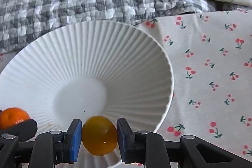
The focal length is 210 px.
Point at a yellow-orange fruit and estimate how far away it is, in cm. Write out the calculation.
Pixel: (99, 135)
Edge pixels: (99, 115), (99, 156)
Span in pixels = 156 - 115 = 41 px
Actual span ≈ 2.7 cm
Distance from the camera = focal length × actual span / span in pixels = 210 × 2.7 / 41 = 13.8 cm
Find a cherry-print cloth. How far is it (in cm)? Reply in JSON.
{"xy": [240, 81], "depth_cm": 20.8}
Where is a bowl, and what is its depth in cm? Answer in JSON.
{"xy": [89, 52], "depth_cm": 27.9}
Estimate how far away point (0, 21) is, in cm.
35.1
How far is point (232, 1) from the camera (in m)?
0.269
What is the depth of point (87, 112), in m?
0.236
